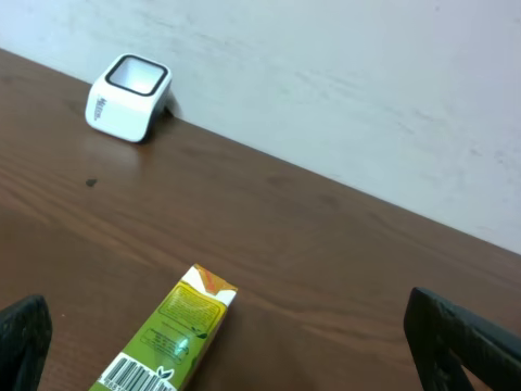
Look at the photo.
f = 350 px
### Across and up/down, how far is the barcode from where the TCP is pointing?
About 5.1 cm to the left and 8.9 cm down.

